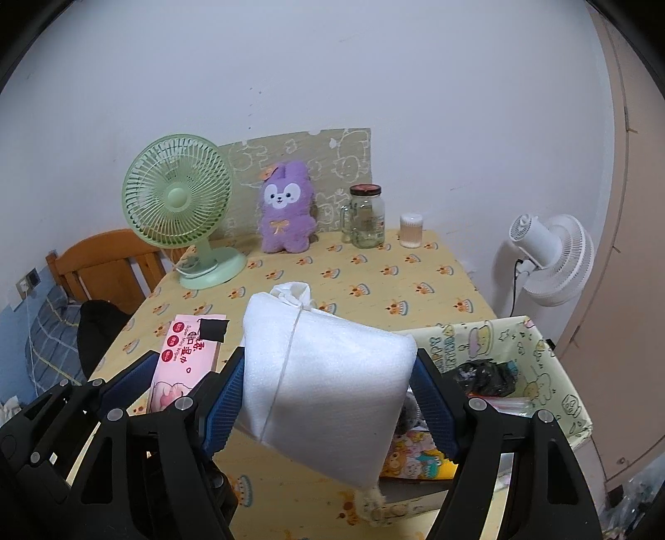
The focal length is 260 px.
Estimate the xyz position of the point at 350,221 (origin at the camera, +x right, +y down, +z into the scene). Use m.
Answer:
(0.046, -0.150, 0.578)

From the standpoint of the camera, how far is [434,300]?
16.29 inches

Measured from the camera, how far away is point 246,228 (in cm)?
69.7

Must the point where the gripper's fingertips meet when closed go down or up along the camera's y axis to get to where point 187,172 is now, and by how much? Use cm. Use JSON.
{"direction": "up", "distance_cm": 23.5}

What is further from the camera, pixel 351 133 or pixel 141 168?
pixel 351 133

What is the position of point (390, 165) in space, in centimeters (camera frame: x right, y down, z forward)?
(15.5, -31.5, 60.0)

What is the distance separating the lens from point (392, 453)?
0.619 feet

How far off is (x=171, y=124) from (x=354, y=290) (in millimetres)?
670

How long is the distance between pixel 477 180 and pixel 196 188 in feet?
2.31

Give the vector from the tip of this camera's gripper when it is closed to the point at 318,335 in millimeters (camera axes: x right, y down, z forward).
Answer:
(-6, -16, -24)

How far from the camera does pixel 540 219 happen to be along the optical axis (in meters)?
0.65

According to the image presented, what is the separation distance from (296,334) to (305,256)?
1.609 feet

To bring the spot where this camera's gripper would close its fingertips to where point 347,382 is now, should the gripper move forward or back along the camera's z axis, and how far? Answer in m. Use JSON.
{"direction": "back", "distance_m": 0.035}

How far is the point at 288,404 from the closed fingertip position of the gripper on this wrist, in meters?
0.04

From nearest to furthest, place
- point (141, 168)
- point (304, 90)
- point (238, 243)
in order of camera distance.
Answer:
point (141, 168)
point (304, 90)
point (238, 243)

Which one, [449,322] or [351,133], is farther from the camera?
[351,133]

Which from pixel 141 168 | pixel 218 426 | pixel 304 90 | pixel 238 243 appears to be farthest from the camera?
pixel 238 243

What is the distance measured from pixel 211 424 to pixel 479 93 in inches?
32.29

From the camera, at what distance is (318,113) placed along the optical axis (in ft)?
1.73

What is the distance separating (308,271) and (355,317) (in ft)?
0.57

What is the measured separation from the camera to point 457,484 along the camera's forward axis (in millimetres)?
42

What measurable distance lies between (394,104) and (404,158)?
0.490 feet

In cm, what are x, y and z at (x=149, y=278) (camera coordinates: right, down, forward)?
(-64.7, -2.8, 74.8)

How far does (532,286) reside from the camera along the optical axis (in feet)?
1.89

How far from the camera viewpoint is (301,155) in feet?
1.93

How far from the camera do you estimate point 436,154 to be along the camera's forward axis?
1.888 feet

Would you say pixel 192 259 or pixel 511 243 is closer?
pixel 192 259
